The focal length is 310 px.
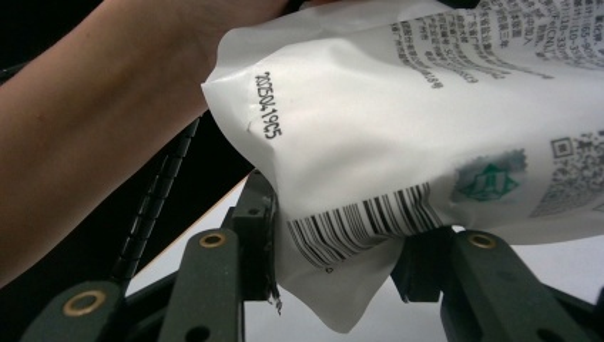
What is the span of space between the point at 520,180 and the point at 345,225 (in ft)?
0.127

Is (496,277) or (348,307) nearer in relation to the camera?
(496,277)

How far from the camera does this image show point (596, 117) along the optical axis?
64 millimetres

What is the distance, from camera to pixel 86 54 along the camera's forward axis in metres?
0.138

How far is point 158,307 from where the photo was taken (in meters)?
0.067

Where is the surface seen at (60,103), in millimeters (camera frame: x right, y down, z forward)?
(-111, -31, 142)

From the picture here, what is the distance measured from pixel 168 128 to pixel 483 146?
0.489 feet

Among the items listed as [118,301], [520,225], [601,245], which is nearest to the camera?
[118,301]

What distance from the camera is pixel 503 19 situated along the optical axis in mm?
77

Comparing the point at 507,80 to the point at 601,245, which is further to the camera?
the point at 601,245

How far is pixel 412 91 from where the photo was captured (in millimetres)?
74

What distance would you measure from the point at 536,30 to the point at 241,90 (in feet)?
0.248

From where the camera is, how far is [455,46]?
0.079 meters

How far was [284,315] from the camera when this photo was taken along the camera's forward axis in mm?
237

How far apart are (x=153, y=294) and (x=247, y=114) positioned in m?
0.047

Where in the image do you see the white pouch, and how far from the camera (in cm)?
(429, 107), 7.1 cm

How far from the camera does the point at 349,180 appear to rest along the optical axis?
2.88 inches

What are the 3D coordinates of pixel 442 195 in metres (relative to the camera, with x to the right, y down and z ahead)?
(0.031, 0.006, 0.068)
